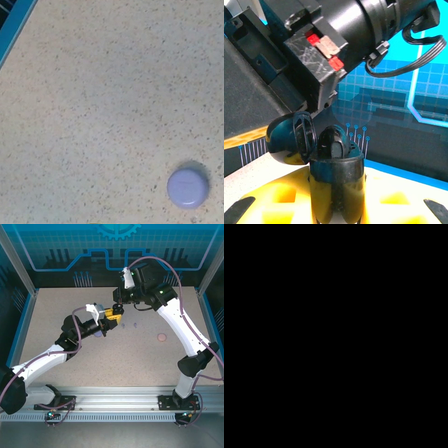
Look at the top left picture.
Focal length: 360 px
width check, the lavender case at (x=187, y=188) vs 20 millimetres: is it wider Yes.
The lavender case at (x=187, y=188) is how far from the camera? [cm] About 42.2 centimetres.
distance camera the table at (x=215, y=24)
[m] About 0.500 metres.
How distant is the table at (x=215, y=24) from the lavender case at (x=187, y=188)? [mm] About 235 millimetres.
